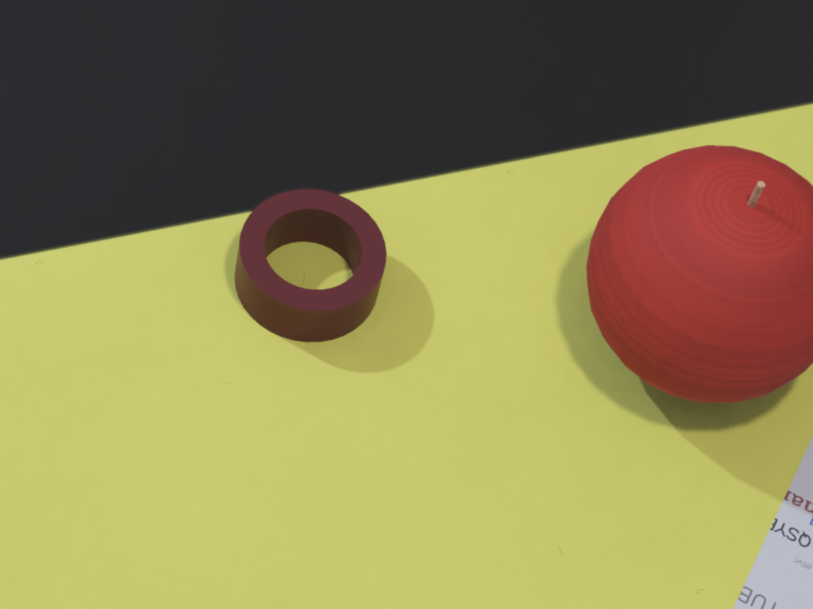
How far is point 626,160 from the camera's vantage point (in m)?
0.72

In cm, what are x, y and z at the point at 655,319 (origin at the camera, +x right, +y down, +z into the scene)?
(7.6, 0.5, 61.8)

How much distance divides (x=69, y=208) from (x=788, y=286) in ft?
3.82

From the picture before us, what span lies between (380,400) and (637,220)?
101mm

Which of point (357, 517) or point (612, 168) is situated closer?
point (357, 517)

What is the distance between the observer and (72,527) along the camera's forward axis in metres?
0.61

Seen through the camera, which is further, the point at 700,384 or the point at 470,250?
the point at 470,250

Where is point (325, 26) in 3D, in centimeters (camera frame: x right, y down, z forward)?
(-7.5, -25.7, 185.7)

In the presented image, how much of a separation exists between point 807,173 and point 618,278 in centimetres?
13.7

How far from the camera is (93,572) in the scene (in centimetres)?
60.0

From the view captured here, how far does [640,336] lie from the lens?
62.4cm

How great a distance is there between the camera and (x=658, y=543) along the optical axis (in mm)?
635

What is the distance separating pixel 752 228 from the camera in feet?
2.01

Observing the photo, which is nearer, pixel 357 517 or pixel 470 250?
pixel 357 517

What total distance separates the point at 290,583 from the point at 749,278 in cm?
16.7

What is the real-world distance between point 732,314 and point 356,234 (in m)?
0.13

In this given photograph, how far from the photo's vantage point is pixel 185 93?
5.868 feet

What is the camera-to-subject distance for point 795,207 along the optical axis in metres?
0.62

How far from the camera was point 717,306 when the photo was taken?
0.61 metres

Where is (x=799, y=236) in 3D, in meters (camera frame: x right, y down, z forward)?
(0.120, -0.021, 0.616)

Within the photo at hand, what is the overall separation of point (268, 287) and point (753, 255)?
0.15 m
